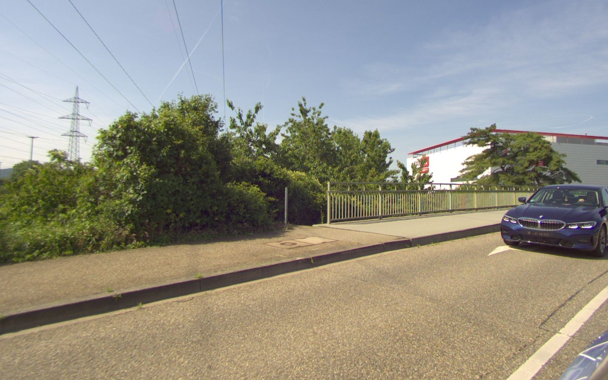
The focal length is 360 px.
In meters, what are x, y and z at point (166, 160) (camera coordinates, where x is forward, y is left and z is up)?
(7.66, 2.92, 0.60)

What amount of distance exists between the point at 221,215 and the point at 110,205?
2.30 metres

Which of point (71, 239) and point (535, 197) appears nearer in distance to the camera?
point (71, 239)

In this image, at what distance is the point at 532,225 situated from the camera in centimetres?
782

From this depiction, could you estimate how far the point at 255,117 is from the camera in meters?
15.4

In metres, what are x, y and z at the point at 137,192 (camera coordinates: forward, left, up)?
(7.28, 3.35, -0.04)

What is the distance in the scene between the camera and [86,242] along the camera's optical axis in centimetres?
651

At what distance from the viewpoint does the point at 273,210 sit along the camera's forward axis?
11835mm

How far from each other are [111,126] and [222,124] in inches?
171

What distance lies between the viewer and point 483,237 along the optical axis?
380 inches

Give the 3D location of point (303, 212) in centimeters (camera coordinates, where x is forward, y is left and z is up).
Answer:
(1247, 2, -75)

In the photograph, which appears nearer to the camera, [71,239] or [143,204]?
[71,239]

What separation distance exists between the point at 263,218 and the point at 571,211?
21.9 ft

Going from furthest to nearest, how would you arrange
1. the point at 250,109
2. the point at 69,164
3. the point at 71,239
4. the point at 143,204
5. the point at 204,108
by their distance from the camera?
the point at 250,109
the point at 204,108
the point at 69,164
the point at 143,204
the point at 71,239

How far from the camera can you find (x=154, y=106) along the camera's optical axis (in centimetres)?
1128

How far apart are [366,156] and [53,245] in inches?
695

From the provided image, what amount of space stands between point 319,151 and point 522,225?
528 inches

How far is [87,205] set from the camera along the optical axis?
284 inches

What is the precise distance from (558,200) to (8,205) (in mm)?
13047

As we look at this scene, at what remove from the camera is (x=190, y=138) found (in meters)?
8.46

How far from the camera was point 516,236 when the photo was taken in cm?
812

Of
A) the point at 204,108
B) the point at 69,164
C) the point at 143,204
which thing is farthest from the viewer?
the point at 204,108

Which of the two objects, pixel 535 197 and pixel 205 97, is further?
pixel 205 97
